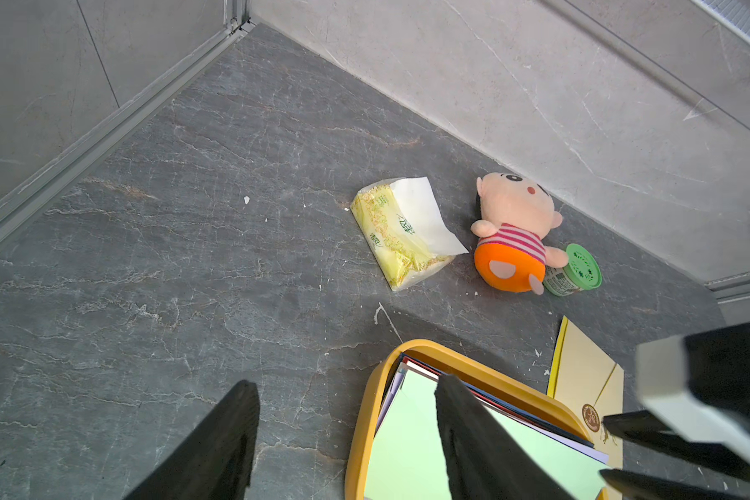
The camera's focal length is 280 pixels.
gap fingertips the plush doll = 15.3 in.
